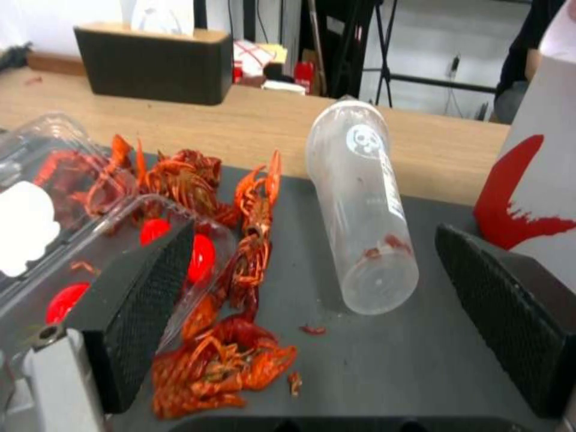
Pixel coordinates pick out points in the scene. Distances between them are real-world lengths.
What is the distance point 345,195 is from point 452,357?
12.1 centimetres

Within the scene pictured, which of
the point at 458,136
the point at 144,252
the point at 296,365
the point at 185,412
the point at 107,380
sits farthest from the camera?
the point at 458,136

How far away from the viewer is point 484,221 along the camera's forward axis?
0.991 feet

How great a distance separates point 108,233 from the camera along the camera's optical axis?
0.23 metres

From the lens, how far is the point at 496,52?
2.23 meters

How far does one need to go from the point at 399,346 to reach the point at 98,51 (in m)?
0.54

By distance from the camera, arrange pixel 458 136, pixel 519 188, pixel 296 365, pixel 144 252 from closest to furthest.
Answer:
pixel 144 252 → pixel 296 365 → pixel 519 188 → pixel 458 136

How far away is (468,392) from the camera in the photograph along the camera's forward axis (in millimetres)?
198

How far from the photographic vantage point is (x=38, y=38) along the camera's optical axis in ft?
1.81

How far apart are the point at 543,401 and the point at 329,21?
253.2 centimetres

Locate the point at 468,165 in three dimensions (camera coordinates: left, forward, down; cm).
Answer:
(-26.0, 41.8, -5.4)

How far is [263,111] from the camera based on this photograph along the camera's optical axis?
50.5 cm

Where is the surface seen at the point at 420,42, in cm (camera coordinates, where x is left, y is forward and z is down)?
(-104.7, 229.4, -103.0)

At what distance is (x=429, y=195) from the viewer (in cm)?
36.0

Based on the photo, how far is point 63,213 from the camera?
24.3 cm

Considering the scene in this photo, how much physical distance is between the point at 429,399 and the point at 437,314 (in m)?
0.06

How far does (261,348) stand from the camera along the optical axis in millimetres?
192

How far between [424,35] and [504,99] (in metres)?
0.98

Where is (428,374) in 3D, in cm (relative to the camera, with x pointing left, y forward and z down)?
(-9.9, 20.6, 8.5)

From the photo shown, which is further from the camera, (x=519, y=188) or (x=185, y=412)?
(x=519, y=188)

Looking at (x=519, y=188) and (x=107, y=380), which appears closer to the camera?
(x=107, y=380)

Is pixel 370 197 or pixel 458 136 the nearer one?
pixel 370 197
